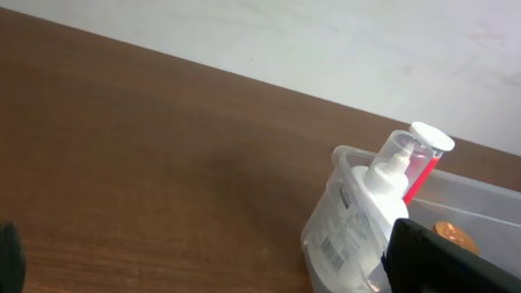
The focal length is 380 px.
**Question:** In the approach direction, what's the distance between the fingertips and the pump bottle located at (382, 177) in cm? Tell me briefly.
**Answer:** Something like 15.1 cm.

**Question:** Sideways adjustment for the pump bottle located at (382, 177) in cm? Tell me briefly.
**Answer:** 12.6 cm right, more or less.

